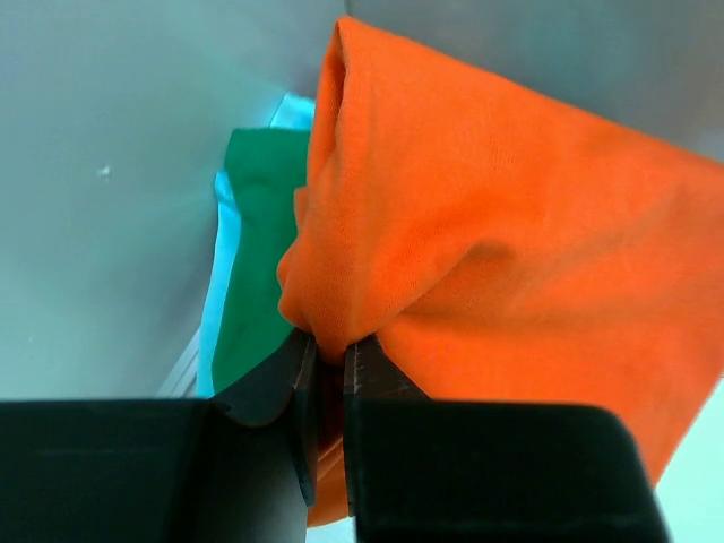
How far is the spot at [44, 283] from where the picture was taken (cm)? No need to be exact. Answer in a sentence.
From where the picture was taken, the spot at [44, 283] is about 22 centimetres away.
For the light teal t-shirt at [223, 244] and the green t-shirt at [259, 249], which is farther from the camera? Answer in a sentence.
As for the light teal t-shirt at [223, 244] and the green t-shirt at [259, 249], the farther away is the light teal t-shirt.
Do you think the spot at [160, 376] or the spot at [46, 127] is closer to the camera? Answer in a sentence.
Of the spot at [160, 376] and the spot at [46, 127], nearest the camera position is the spot at [46, 127].
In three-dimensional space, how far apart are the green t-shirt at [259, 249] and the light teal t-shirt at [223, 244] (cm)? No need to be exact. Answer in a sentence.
The vector from the green t-shirt at [259, 249] to the light teal t-shirt at [223, 244] has a length of 6 centimetres.
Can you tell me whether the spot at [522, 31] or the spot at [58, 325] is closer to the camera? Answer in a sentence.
Comparing the spot at [522, 31] with the spot at [58, 325], the nearer to the camera is the spot at [58, 325].
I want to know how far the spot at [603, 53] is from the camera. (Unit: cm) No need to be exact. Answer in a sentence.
The distance from the camera to the spot at [603, 53] is 27 centimetres.
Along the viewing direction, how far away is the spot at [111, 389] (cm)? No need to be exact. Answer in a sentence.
The camera is separated from the spot at [111, 389] by 32 centimetres.
